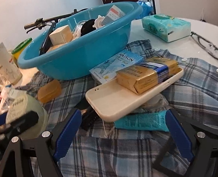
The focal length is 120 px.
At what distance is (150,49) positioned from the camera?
261 millimetres

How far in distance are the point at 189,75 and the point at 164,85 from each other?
0.075 meters

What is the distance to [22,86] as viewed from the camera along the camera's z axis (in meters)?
0.297

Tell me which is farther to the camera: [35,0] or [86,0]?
[86,0]

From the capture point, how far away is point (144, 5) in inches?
78.84

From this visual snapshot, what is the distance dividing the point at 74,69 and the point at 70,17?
29.6 centimetres

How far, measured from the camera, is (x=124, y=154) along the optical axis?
0.445 ft

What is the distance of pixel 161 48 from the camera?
0.837ft

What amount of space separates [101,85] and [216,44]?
304mm

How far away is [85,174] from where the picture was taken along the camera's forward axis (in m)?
0.133

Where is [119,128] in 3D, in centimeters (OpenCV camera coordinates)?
(1.3, 5.3, 15.6)

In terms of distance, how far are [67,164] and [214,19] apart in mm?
1998

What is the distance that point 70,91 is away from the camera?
249 mm

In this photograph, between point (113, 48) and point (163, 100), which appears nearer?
point (163, 100)

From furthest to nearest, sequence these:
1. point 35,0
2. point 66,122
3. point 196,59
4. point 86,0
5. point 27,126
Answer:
1. point 86,0
2. point 35,0
3. point 196,59
4. point 27,126
5. point 66,122

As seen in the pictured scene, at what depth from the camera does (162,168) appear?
0.319 ft

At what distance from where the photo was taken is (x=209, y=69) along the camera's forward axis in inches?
6.55

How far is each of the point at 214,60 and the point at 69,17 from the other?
48.2 centimetres

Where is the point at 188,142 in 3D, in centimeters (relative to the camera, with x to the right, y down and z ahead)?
(5.1, 3.8, 6.1)

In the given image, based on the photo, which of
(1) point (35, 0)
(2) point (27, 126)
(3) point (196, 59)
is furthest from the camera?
(1) point (35, 0)

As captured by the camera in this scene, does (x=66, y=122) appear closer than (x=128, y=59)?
Yes

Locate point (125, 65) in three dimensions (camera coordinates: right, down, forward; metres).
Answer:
(0.027, -0.040, 0.204)

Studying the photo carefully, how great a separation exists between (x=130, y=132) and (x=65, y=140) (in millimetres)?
94
